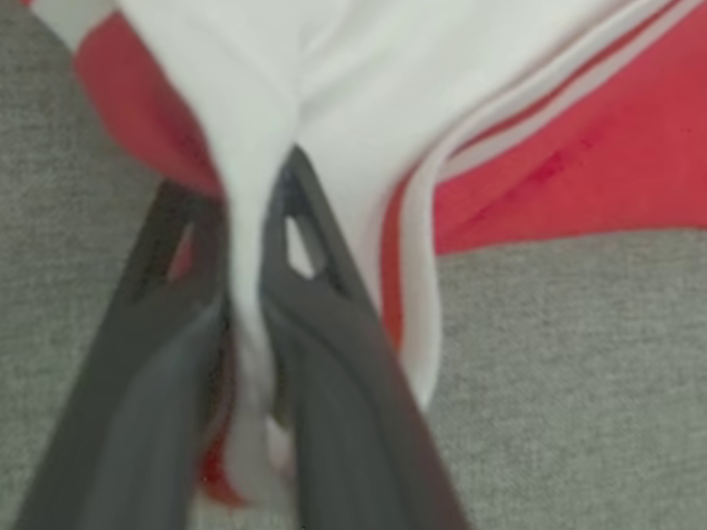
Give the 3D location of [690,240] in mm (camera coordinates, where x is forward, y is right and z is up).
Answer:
(178, 63, 6)

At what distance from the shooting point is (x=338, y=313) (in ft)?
0.265

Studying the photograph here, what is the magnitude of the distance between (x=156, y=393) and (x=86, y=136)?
0.067 meters

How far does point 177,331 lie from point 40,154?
6.1 cm

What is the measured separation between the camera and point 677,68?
15.9cm

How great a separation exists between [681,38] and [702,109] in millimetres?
17

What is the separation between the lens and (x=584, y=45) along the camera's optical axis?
13.8cm

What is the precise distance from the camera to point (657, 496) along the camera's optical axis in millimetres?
190

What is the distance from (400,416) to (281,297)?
16 millimetres

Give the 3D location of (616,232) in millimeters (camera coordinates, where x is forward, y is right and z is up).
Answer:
(170, 48, 7)

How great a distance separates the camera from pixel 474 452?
168 millimetres

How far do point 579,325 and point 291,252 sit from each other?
91 millimetres

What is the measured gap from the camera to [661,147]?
16.2 centimetres

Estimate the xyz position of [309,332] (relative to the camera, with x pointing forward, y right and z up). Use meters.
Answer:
(0.079, -0.004, -0.006)

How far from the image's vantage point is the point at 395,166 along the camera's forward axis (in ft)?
0.407

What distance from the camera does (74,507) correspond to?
6.2 centimetres

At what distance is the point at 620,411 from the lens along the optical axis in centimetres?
18.0

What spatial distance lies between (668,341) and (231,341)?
0.400 feet
